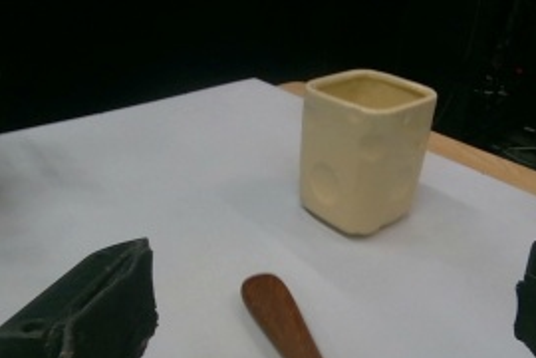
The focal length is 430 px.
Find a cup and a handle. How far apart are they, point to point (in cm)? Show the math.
Cup: pixel (364, 162), depth: about 31.0 cm
Handle: pixel (267, 295), depth: about 27.8 cm
Difference in the image plane: about 11.4 cm
Depth difference = 31.0 - 27.8 = 3.2 cm
Distance = sqrt(difference in the image plane^2 + depth difference^2) = sqrt(11.4^2 + 3.2^2) = 11.8 cm
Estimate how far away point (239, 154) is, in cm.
47.3
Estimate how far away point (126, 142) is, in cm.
48.9
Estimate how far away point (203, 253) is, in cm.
33.5
